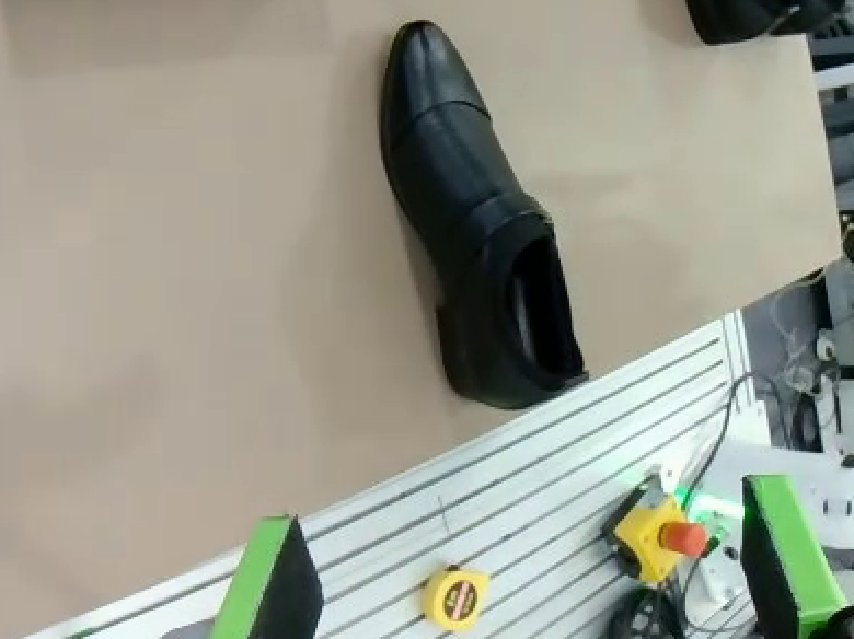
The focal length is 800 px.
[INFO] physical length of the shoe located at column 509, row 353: 11 inches
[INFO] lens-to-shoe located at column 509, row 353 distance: 20 inches
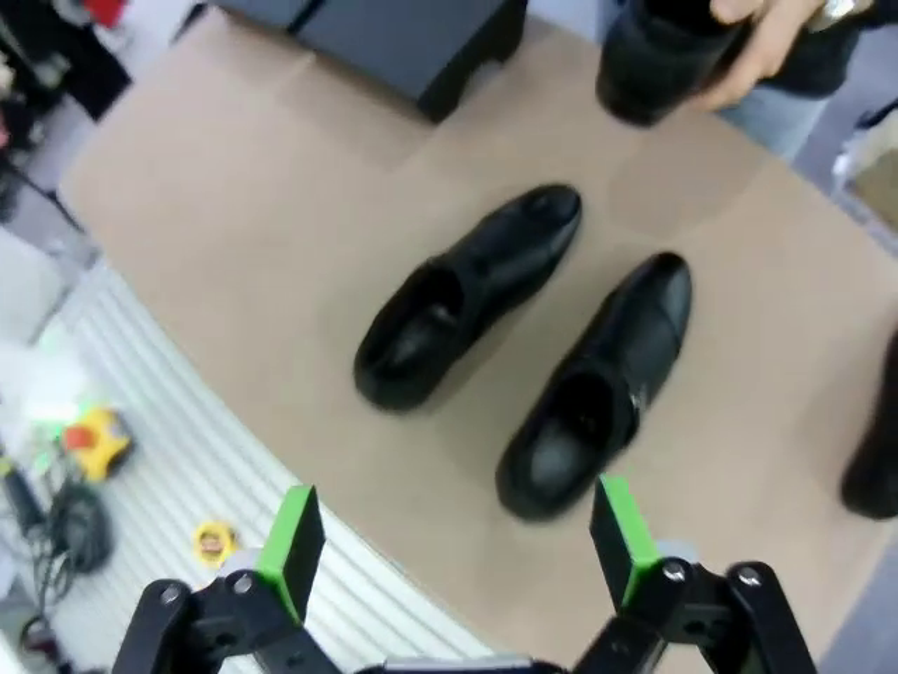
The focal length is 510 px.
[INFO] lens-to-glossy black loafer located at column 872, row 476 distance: 14 inches
